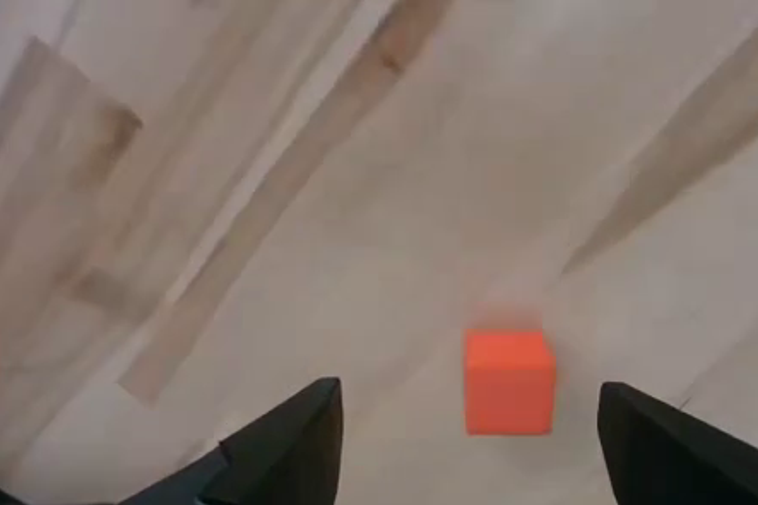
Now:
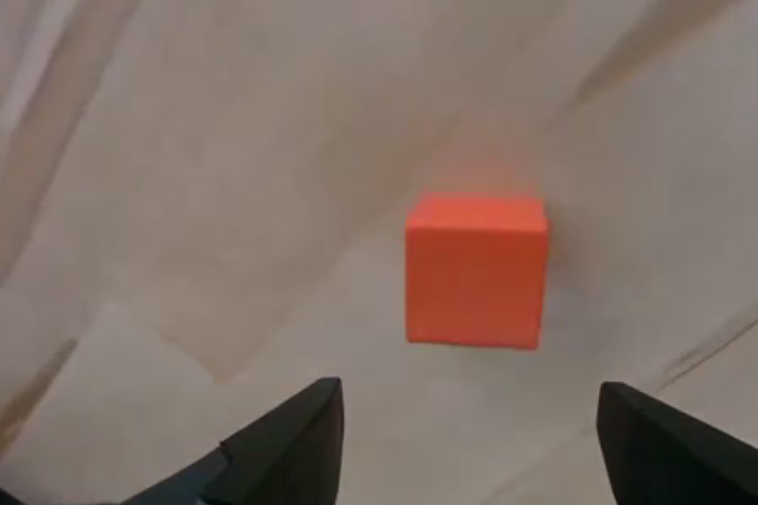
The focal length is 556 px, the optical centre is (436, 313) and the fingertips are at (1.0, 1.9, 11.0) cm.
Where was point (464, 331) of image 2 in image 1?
[508, 428]
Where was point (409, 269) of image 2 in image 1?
[467, 390]
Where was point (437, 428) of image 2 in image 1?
[475, 490]
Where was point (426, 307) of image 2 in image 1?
[479, 412]
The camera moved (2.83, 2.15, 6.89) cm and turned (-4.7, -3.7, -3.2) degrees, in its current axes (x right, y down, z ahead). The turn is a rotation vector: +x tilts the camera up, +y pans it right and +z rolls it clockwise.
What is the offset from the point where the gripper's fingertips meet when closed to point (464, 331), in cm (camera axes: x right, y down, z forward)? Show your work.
In image 1: (508, 428)
Lens distortion: small
Corrected for the turn = (508, 428) rotated by (4.7, 3.7, 3.2) degrees = (538, 387)
Disparity in x = 538 - 464 = 74 px
Pixels from centre = 538 - 436 = 102 px
Depth = (focal length · move right - pixels from centre · move ahead) / disparity = (556 · 2.83 - 102 · 6.89) / 74 = (1573.48 - 702.78) / 74 = 870.7 / 74 = 11.8 cm
Right of the camera = (x - centre x) · depth / focal length = (464 - 436) · 11.8 / 556 = 0.6 cm
Down from the camera = (y - centre y) · depth / focal length = (331 - 313) · 11.8 / 556 = 0.4 cm
Offset = (right, down, depth) - fingertips = (0.6, 0.4, 11.8) - (1.0, 1.9, 11.0) = (-0.4, -1.5, 0.8) cm
Between the fingers? maybe
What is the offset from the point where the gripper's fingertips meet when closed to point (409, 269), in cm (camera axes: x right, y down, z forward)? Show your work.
In image 1: (467, 390)
Lens distortion: small
Corrected for the turn = (467, 390) rotated by (4.7, 3.7, 3.2) degrees = (500, 347)
Disparity in x = 500 - 409 = 91 px
Pixels from centre = 500 - 436 = 64 px
Depth = (focal length · move right - pixels from centre · move ahead) / disparity = (556 · 2.83 - 64 · 6.89) / 91 = (1573.48 - 440.96) / 91 = 1132.52 / 91 = 12.4 cm
Right of the camera = (x - centre x) · depth / focal length = (409 - 436) · 12.4 / 556 = -0.6 cm
Down from the camera = (y - centre y) · depth / focal length = (269 - 313) · 12.4 / 556 = -1.0 cm
Offset = (right, down, depth) - fingertips = (-0.6, -1.0, 12.4) - (1.0, 1.9, 11.0) = (-1.6, -2.9, 1.4) cm
Between the fingers? no
